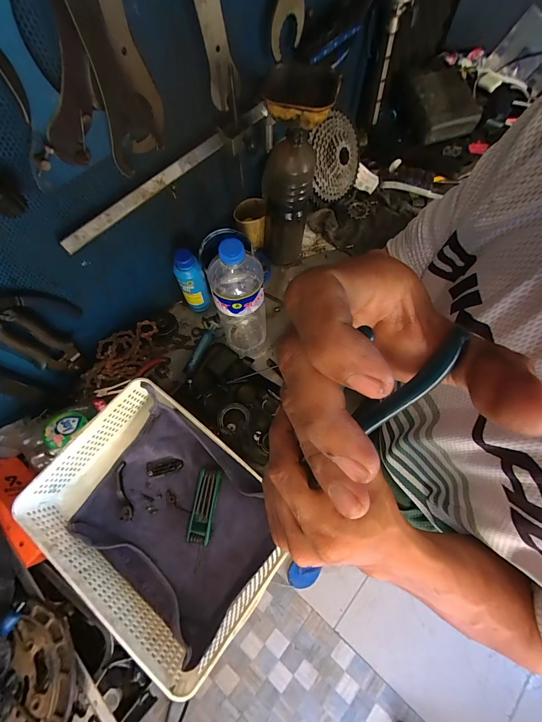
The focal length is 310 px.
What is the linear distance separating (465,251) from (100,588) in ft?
1.878

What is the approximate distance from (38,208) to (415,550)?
1.590ft

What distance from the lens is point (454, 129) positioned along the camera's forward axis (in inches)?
26.69

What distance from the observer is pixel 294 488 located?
178 millimetres

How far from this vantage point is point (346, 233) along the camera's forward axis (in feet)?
2.308

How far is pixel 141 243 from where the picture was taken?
497 mm

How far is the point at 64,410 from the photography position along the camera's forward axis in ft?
1.677

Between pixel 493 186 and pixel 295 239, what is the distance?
406mm

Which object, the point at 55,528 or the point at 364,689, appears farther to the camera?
the point at 364,689

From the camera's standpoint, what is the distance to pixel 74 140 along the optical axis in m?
0.321

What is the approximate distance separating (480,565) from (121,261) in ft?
1.910

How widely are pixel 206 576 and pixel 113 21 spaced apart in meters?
0.669

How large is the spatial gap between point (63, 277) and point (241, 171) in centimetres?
32.2

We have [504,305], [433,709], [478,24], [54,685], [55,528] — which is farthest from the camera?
[433,709]

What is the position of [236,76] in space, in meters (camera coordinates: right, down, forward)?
(-0.047, -0.382, 0.410)

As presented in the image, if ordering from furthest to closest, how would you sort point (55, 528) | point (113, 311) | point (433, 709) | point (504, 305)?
point (433, 709)
point (113, 311)
point (55, 528)
point (504, 305)

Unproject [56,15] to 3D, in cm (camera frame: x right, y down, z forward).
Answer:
(-17.9, -28.9, 25.5)

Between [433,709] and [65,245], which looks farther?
[433,709]

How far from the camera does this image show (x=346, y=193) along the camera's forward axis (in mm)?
729

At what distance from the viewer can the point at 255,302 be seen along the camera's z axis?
43.9 centimetres

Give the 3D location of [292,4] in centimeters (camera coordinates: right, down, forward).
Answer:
(2.9, -49.0, 42.1)

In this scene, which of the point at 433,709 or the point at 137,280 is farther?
the point at 433,709

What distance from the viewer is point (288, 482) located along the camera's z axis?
0.180 meters
